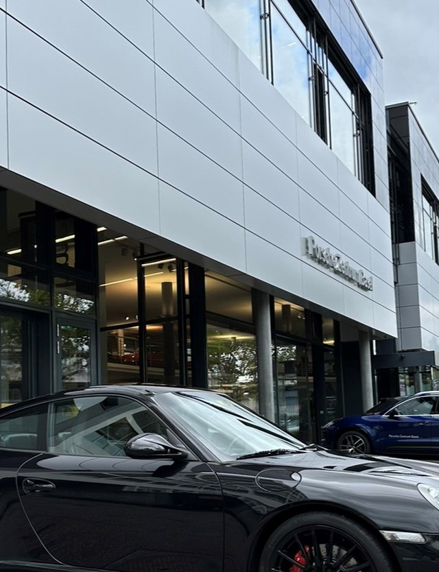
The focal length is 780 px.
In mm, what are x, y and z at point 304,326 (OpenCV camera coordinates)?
(2554, 1248, 23560)

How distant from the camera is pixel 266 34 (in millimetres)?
18849

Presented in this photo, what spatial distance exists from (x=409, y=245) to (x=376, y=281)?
786 cm

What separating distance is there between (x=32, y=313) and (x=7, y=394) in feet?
4.40

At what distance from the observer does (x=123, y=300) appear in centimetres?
1544

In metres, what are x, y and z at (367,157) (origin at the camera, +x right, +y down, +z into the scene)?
(5.35, -4.62, 28.87)

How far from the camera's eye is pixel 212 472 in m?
4.07

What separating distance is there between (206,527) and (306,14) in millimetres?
20897

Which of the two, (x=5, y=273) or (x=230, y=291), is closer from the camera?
(x=5, y=273)

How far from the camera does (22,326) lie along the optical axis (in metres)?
11.7

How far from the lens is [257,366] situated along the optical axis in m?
17.6

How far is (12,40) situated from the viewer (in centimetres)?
876

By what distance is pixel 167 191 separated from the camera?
483 inches

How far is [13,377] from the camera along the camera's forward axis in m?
11.4

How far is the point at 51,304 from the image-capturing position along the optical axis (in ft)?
39.9

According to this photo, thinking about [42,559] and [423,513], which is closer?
[423,513]

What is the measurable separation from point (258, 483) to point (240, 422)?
94 cm

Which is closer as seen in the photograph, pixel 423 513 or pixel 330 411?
pixel 423 513

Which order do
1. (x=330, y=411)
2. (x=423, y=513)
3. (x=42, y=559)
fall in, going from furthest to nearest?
(x=330, y=411) → (x=42, y=559) → (x=423, y=513)

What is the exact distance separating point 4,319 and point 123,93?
3639 millimetres

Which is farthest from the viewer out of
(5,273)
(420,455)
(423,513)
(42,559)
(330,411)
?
(330,411)

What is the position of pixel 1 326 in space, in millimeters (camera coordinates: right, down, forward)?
(-3145, 593, 11169)

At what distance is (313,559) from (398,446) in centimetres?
1263
